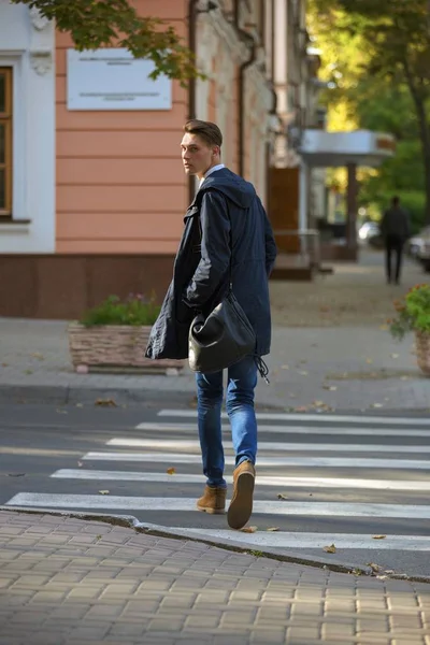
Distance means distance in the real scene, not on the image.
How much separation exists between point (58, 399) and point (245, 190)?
238 inches

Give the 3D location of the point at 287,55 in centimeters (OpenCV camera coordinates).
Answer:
(207, -763, 4328)

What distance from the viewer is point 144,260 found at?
2014cm

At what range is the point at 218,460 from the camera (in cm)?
746

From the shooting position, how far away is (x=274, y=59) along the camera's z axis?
4069 cm

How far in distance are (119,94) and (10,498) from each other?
501 inches

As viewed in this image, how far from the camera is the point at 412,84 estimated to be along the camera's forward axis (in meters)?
44.9

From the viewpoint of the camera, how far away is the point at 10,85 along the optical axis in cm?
2034

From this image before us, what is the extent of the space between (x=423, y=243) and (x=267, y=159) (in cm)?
1073

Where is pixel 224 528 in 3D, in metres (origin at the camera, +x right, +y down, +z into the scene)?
(0.04, 0.97, 7.12)

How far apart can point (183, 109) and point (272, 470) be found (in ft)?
37.5

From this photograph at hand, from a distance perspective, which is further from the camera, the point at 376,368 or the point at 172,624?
the point at 376,368

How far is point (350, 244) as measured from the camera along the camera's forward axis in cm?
4888

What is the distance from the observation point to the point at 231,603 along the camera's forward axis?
206 inches

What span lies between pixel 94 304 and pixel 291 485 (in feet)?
39.1

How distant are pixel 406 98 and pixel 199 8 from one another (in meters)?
53.4

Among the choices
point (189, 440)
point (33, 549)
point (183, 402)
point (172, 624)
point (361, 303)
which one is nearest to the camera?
point (172, 624)

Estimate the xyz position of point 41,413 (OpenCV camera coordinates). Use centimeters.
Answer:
(-139, 72, 1209)

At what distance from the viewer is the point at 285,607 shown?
5223 millimetres

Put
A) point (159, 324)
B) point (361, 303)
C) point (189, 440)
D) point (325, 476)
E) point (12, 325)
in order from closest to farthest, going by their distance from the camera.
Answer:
point (159, 324), point (325, 476), point (189, 440), point (12, 325), point (361, 303)

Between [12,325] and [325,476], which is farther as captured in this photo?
[12,325]

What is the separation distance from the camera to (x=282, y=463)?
9.41 meters
